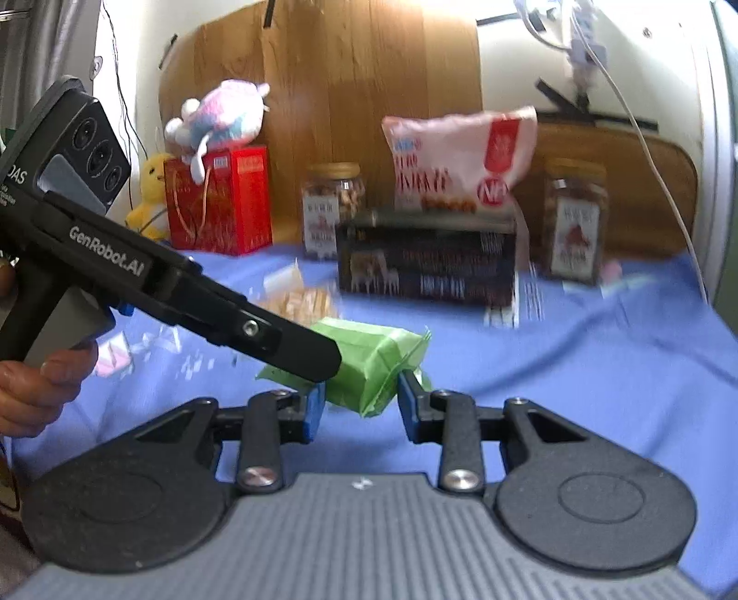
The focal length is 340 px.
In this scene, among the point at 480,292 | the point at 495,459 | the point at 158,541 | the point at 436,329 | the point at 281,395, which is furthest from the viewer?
the point at 480,292

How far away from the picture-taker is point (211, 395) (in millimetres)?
232

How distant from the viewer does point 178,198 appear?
0.586 m

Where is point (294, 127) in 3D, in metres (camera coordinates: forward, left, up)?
(0.587, 0.127, 0.324)

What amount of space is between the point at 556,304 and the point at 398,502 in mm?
358

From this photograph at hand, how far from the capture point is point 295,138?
59.6 centimetres

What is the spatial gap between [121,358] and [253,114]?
1.549 ft

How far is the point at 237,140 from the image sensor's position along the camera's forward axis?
21.14 inches

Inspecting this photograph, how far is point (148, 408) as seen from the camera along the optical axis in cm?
21.4

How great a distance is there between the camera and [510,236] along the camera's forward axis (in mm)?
316

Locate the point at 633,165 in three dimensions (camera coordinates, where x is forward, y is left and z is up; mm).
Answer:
(374, -421, 204)

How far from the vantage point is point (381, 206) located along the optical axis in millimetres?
585

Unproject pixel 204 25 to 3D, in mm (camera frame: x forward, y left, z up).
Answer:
(550, 371, 641)

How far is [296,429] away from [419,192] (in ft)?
1.466

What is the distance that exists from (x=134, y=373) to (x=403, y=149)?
0.456 m

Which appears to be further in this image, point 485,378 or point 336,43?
point 336,43

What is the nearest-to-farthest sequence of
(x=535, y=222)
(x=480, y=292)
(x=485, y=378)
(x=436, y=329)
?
(x=485, y=378) < (x=436, y=329) < (x=480, y=292) < (x=535, y=222)

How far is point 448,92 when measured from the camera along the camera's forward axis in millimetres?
466

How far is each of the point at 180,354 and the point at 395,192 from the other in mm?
430

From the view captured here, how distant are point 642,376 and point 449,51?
52.2cm

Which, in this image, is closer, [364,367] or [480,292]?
[364,367]

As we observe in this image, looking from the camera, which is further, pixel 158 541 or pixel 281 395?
pixel 281 395

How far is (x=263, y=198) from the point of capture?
61.1cm
